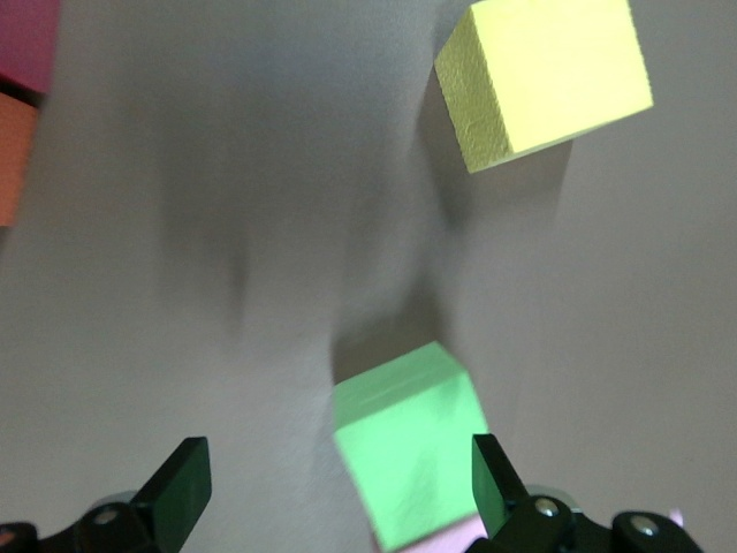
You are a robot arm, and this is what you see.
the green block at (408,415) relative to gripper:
Right 3 centimeters / up 0 centimeters / forward 2 centimeters.
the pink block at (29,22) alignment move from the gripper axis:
Left 14 centimeters / up 17 centimeters.
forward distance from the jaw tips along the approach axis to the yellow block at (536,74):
3 centimeters.
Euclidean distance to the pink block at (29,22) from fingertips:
22 centimeters.
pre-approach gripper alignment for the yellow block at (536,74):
Right 8 centimeters / up 14 centimeters.
